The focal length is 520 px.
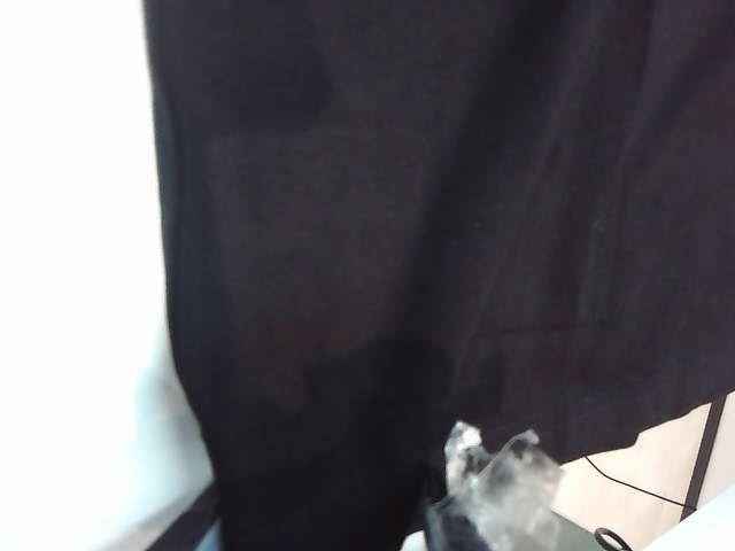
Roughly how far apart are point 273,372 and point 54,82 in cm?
5.5

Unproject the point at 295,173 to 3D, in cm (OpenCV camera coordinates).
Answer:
(-1.4, -1.7, 8.7)

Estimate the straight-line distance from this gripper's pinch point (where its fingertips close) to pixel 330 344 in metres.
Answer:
0.03

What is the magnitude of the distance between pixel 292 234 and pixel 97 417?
41 millimetres

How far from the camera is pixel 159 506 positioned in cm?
9.0

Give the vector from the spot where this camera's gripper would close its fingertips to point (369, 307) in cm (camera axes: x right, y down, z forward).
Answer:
(0.8, -3.2, 0.8)

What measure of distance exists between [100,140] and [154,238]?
0.050 ft

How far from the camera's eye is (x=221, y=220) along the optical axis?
0.268ft

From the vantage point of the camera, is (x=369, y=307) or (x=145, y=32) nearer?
(x=145, y=32)

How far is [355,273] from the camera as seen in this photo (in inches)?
3.89

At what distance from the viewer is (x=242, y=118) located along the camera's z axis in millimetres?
80

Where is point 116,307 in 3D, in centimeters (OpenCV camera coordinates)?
(-3.9, 0.4, 7.7)

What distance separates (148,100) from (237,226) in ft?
0.07

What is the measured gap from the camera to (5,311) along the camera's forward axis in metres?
0.07

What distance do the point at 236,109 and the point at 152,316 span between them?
34mm

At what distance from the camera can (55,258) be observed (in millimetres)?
71

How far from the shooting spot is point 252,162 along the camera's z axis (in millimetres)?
82

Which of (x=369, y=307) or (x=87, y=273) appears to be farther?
(x=369, y=307)

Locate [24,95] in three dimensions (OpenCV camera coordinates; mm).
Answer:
(-44, -22, 65)

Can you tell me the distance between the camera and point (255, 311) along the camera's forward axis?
0.289 feet

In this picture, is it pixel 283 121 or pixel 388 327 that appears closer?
pixel 283 121

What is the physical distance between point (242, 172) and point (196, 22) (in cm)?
2.1

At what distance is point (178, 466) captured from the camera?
9.0 cm
